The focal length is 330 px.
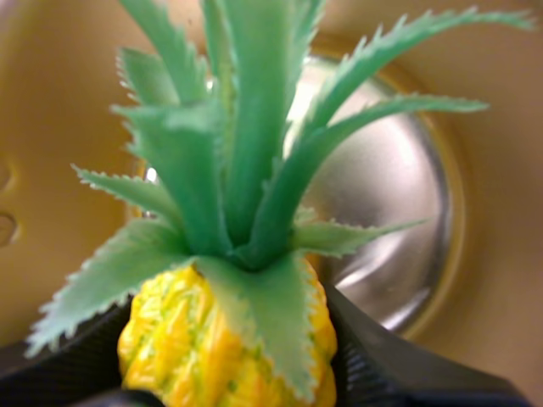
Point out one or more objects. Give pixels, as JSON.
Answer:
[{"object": "pineapple", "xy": [226, 353]}]

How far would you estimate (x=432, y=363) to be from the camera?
0.218 ft

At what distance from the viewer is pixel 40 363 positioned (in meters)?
0.07

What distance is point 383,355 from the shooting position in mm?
71

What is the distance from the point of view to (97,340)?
0.277 ft

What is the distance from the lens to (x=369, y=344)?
7.7cm

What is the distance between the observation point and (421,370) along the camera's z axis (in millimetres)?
64
